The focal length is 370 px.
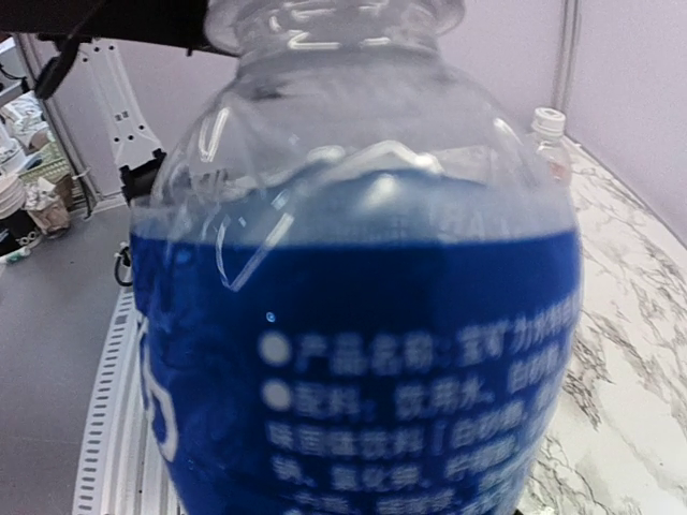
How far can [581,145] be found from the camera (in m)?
0.625

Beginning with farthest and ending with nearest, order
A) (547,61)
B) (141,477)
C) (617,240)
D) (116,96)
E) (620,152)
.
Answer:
(547,61) → (620,152) → (617,240) → (116,96) → (141,477)

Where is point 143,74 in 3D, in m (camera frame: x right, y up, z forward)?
(-0.346, 0.326, 0.556)

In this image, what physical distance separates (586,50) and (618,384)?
0.632 meters

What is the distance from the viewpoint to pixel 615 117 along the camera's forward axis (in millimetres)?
520

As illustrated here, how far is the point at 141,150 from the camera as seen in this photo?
39.9 centimetres

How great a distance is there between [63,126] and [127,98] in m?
0.334

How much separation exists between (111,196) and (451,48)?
2.412 feet

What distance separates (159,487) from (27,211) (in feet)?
1.967

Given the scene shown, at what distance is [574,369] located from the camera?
0.305m

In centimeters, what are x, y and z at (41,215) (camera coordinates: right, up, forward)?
(-55.2, 7.4, 54.4)

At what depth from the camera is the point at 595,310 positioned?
349mm

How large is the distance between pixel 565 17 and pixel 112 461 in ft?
3.351

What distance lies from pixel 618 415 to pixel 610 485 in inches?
2.81

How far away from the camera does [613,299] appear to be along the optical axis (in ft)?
1.162

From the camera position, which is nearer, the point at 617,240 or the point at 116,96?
the point at 116,96

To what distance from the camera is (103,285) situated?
18.96 inches

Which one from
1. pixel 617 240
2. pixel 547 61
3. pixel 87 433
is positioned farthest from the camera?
pixel 547 61

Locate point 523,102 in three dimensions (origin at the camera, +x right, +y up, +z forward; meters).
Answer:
(0.404, 0.326, 0.678)

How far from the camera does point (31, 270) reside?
0.535 meters

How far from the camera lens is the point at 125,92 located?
1.205 ft

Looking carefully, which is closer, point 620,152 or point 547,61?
point 620,152

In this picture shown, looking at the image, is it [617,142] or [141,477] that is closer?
[141,477]
